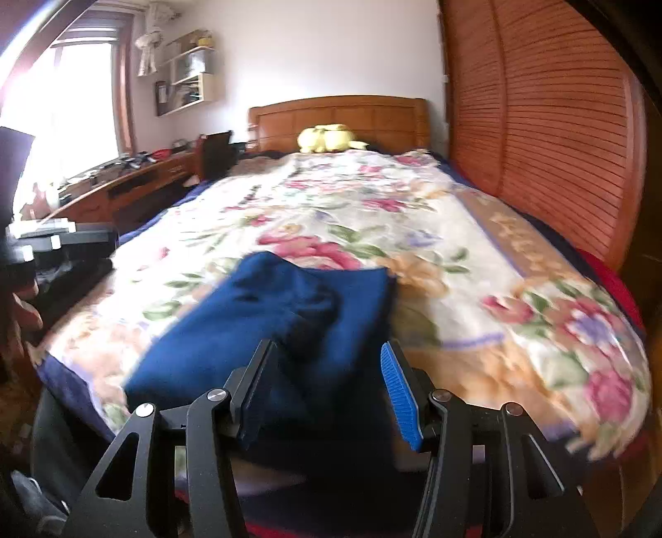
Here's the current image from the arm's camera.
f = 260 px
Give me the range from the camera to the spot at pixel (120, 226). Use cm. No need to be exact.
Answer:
119 centimetres.
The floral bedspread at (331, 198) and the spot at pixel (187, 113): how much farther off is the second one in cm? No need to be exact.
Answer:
94 centimetres.
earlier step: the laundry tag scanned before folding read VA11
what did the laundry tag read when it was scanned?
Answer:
VA11
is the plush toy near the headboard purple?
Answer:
no, it's pale yellow
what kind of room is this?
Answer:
a bedroom
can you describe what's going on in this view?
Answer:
a two-jawed gripper is reaching toward a dark blue cloth lying on a bed with a floral cover. a pale yellow plush toy sits by the wooden headboard, with a slatted wooden wardrobe on the right. on the left there's a cluttered desk under a bright window, with small shelves on the wall nearby.
